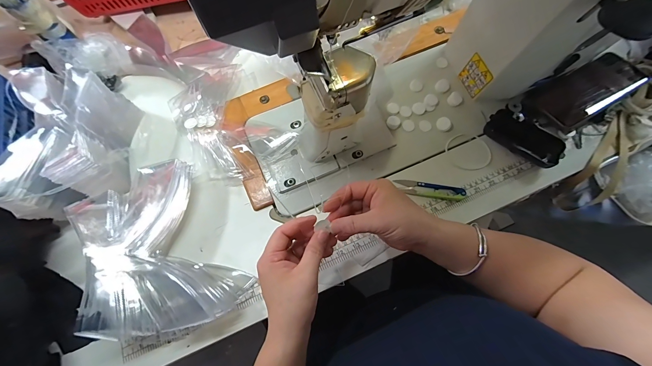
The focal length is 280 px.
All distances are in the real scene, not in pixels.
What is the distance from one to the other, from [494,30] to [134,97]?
0.586 meters

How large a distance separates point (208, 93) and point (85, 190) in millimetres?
228

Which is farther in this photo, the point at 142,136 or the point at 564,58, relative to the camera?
the point at 142,136

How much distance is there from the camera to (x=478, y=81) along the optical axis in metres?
0.440

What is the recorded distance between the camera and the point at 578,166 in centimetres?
42.9

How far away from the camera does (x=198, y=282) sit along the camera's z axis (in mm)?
348

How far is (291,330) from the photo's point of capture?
0.273 m

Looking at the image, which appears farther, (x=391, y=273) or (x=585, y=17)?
(x=391, y=273)

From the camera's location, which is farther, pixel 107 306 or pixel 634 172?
pixel 634 172

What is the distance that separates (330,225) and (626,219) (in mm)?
502

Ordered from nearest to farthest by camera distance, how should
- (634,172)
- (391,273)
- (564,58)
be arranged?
1. (564,58)
2. (634,172)
3. (391,273)

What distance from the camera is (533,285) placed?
30.5cm

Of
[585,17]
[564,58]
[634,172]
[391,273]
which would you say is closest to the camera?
[585,17]

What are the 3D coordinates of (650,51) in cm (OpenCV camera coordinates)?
(53.9, -21.9, 46.2)

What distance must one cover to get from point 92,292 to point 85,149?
0.595ft

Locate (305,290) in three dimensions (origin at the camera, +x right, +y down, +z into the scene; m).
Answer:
(-0.021, 0.109, 0.282)

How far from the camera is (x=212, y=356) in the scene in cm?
104.4

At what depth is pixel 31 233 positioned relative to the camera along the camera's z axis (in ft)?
1.212

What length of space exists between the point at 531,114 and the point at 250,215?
478 mm

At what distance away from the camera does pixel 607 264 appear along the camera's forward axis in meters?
1.262

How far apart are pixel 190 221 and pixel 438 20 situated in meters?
0.548

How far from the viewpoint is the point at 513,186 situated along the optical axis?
16.55 inches

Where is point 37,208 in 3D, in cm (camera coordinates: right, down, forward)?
(-37.0, 3.3, 35.7)
